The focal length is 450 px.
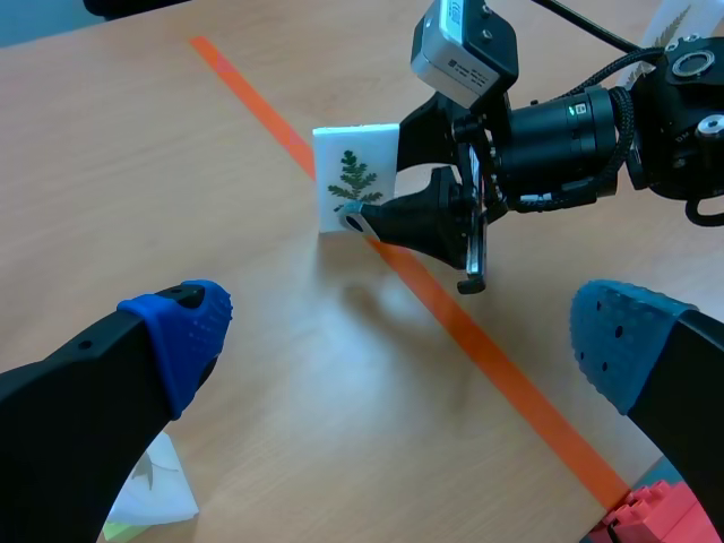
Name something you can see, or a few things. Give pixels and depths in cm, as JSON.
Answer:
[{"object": "leaf tile", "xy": [359, 181], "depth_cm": 29.9}]

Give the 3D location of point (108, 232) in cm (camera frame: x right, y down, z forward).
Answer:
(-19.7, -3.6, 33.8)

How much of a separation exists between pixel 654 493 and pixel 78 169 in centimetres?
46.5

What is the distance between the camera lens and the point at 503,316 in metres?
0.299

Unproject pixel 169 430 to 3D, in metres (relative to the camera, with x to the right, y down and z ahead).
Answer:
(-0.114, 0.088, 0.256)

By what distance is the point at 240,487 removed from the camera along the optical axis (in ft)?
0.789

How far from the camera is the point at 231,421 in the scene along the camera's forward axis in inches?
10.24

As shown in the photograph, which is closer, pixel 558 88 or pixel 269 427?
pixel 269 427

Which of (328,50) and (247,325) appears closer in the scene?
(247,325)

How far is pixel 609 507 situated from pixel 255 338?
0.740 ft

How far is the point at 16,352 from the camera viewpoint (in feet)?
0.928

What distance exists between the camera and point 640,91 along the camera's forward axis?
21.8cm

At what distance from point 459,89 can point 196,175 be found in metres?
0.249

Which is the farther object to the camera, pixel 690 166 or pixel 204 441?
pixel 204 441

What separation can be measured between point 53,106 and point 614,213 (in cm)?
51.5

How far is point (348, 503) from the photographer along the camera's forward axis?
23.6 cm

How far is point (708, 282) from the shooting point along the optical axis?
0.315 metres

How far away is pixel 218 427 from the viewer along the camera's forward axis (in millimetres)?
258
